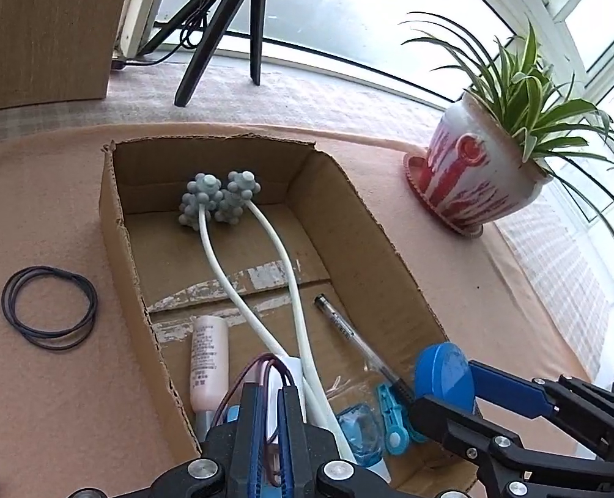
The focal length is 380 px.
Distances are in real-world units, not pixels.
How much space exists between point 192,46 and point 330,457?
15.60 inches

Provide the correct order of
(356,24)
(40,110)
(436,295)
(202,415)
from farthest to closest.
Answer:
(356,24) > (436,295) > (40,110) > (202,415)

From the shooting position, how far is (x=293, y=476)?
0.232ft

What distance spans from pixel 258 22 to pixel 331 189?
0.809 ft

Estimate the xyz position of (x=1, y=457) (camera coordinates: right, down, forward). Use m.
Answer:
(-0.148, 0.098, 0.116)

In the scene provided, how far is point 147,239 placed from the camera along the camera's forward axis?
0.232m

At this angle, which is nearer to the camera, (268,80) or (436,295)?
(436,295)

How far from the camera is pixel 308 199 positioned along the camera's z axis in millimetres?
306

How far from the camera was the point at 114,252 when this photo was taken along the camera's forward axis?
184 mm

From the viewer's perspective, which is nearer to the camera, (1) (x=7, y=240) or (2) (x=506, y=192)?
(1) (x=7, y=240)

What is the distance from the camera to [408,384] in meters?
0.245

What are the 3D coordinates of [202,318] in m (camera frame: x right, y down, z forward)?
(-0.058, 0.038, 0.202)

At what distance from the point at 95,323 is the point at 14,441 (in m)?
0.083

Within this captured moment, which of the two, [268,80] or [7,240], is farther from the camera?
[268,80]

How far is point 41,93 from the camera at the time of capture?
26.1cm

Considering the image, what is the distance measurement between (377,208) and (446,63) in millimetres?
639

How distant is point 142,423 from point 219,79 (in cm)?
40.6

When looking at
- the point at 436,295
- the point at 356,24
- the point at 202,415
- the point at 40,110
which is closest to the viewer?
the point at 202,415

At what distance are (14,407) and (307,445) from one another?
0.523 ft

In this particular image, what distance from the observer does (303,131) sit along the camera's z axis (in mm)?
429

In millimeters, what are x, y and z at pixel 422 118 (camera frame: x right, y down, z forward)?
(245, -278, 738)

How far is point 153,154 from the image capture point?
8.49 inches

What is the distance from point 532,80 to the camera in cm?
30.7
